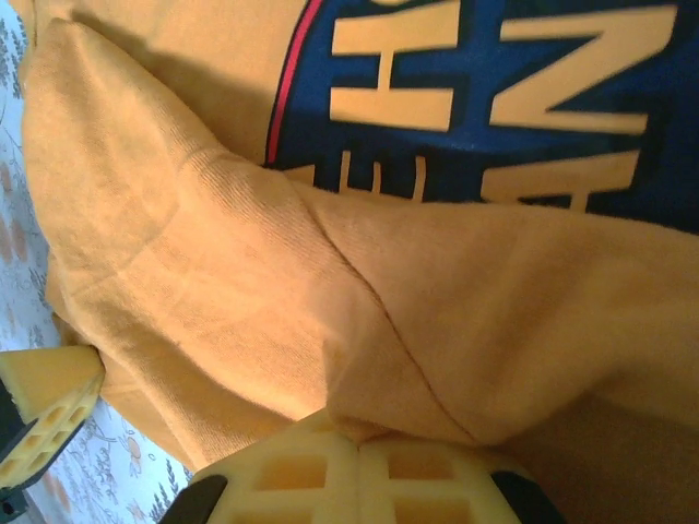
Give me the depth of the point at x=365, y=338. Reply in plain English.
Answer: That's 8.3 centimetres.
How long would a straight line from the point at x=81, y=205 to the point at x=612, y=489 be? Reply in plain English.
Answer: Somewhere around 18.0 centimetres.
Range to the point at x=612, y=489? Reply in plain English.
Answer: Roughly 7.1 centimetres from the viewpoint.
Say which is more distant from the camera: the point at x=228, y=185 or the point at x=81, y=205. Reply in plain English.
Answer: The point at x=81, y=205 lies farther out.
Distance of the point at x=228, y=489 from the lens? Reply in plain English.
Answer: Maybe 6.0 centimetres.
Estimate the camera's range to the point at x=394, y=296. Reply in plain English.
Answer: Roughly 8.0 centimetres from the viewpoint.
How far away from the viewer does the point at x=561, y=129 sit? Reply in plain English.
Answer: I'd estimate 6.6 centimetres.
